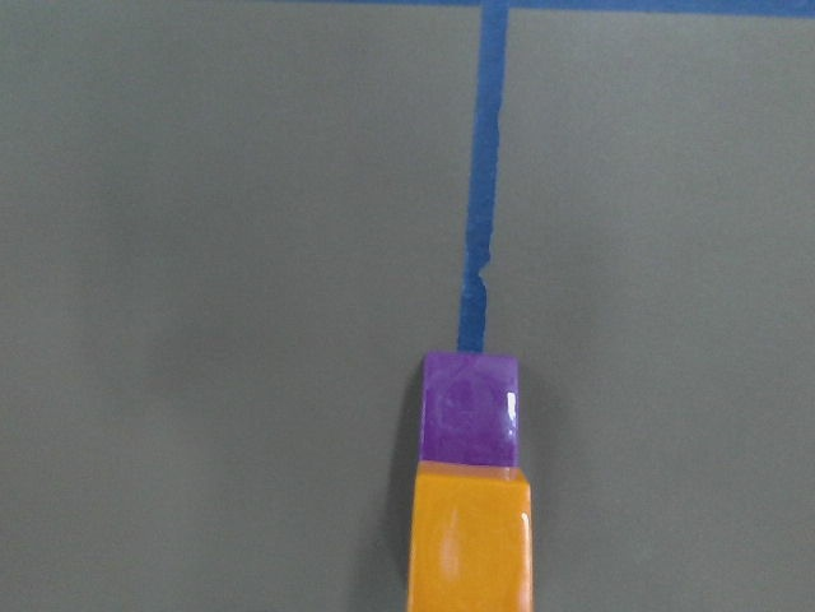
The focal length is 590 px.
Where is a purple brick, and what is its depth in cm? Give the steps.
Pixel: (471, 388)
Edge pixels: (422, 407), (515, 410)
Span in the image = √((515 - 422)² + (410 - 407)²) = 93 px
Actual span ≈ 3.0 cm
Distance = focal length · actual span / span in the image = 590 · 3.0 / 93 = 19.0 cm
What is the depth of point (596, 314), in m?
0.212
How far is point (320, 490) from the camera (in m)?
0.217
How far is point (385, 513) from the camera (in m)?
0.215
